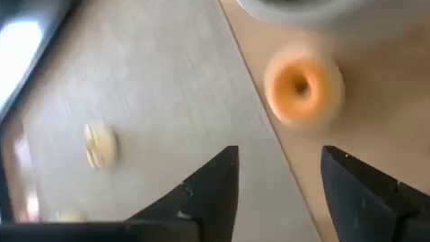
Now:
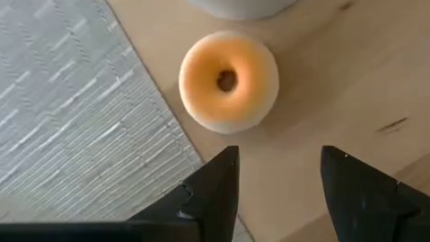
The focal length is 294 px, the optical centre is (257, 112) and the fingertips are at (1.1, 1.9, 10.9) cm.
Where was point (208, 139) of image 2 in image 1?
[285, 133]
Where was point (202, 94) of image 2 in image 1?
[282, 96]
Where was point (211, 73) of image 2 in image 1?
[291, 81]
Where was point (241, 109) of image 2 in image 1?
[309, 113]
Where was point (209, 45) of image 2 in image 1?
[291, 60]
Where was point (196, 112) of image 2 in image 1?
[277, 110]
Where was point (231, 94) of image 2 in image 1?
[304, 100]
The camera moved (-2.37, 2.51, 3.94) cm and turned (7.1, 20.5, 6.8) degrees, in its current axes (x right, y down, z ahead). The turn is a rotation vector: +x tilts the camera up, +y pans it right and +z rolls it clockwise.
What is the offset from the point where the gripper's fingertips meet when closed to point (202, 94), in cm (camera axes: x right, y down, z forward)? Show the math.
In image 1: (282, 96)
Lens distortion: small
Without the rotation = (282, 96) rotated by (-7.1, -20.5, -6.8) degrees = (175, 136)
Shift in y = 136 - 94 = 42 px
Pixels from centre = 136 - 112 = 24 px
Depth = (focal length × move down - pixels from centre × move ahead) / shift = (294 × 2.51 - 24 × 3.94) / 42 = (737.94 - 94.56) / 42 = 643.38 / 42 = 15.3 cm
Right of the camera = (x - centre x) × depth / focal length = (202 - 257) × 15.3 / 294 = -2.9 cm
Down from the camera = (y - centre y) × depth / focal length = (94 - 112) × 15.3 / 294 = -0.9 cm
From the fingertips = (right, down, depth) - fingertips = (-2.9, -0.9, 15.3) - (1.1, 1.9, 10.9) = (-4.0, -2.8, 4.4) cm
Would closing now pinch that exact spot? no
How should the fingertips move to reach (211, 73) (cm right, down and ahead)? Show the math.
In image 1: (291, 81)
Lens distortion: small
Without the rotation = (291, 81) rotated by (-7.1, -20.5, -6.8) degrees = (183, 120)
Shift in y = 120 - 73 = 47 px
Pixels from centre = 120 - 112 = 8 px
Depth = (focal length × move down - pixels from centre × move ahead) / shift = (294 × 2.51 - 8 × 3.94) / 47 = (737.94 - 31.52) / 47 = 706.42 / 47 = 15.0 cm
Right of the camera = (x - centre x) × depth / focal length = (211 - 257) × 15.0 / 294 = -2.3 cm
Down from the camera = (y - centre y) × depth / focal length = (73 - 112) × 15.0 / 294 = -2.0 cm
From the fingertips = (right, down, depth) - fingertips = (-2.3, -2.0, 15.0) - (1.1, 1.9, 10.9) = (-3.4, -3.9, 4.1) cm
Would closing now pinch that exact spot? no
